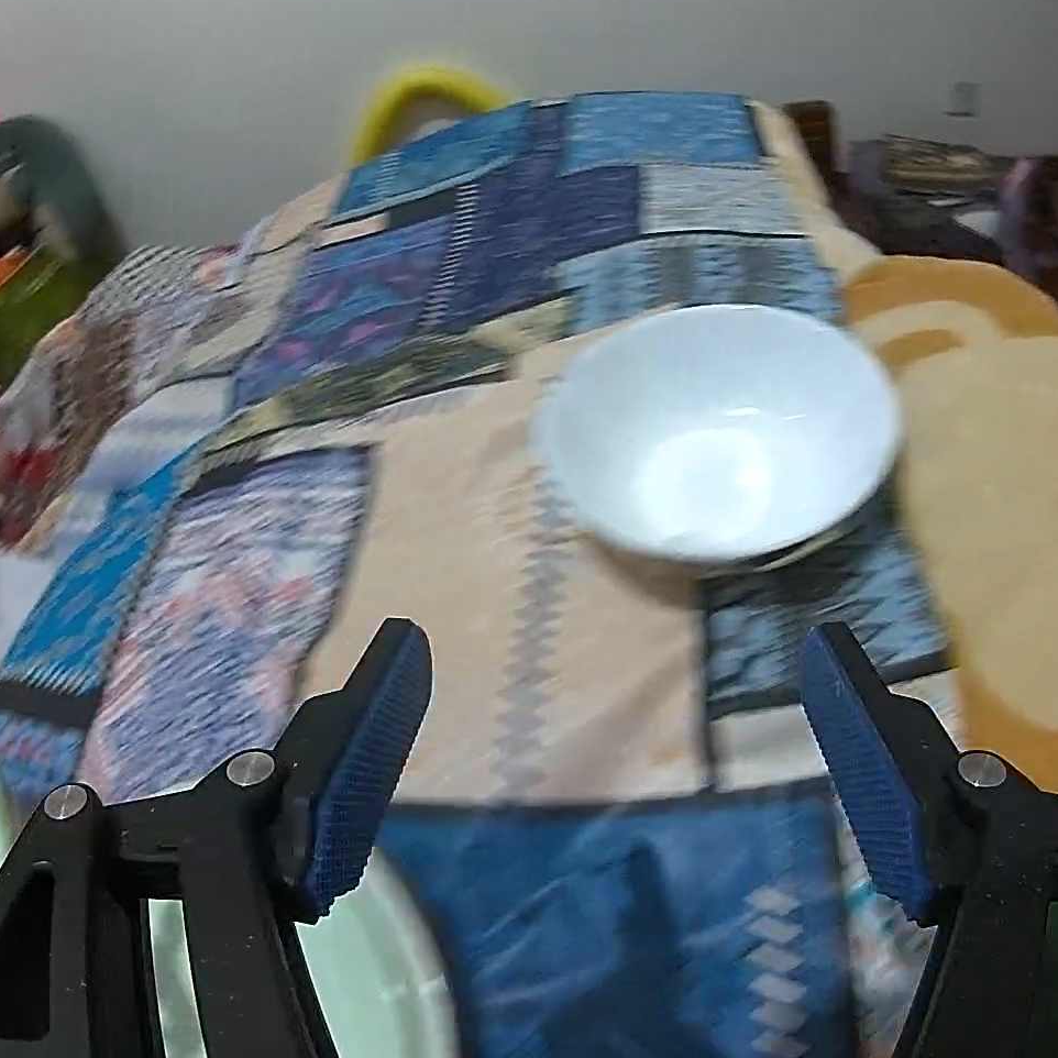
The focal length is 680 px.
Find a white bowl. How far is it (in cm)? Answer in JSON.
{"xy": [719, 430], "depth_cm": 31.2}
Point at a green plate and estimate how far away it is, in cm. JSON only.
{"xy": [344, 1002], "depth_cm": 15.9}
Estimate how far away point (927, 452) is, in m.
0.26
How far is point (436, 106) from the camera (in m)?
1.29
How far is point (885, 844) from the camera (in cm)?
7.1
